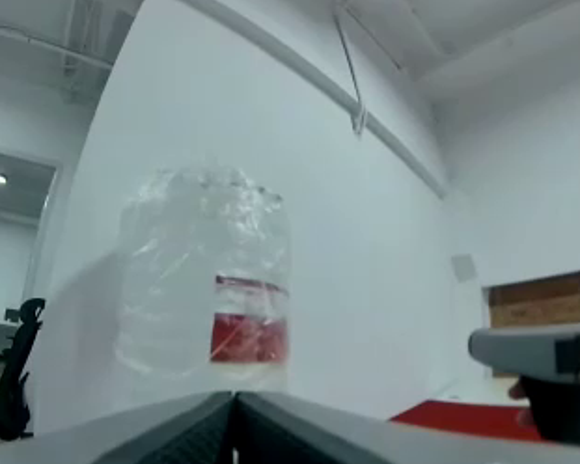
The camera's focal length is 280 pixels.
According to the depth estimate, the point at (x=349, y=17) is 162.6 cm from the camera.
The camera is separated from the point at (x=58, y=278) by 35.5 cm.
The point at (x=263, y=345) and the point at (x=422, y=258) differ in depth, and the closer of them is the point at (x=263, y=345).
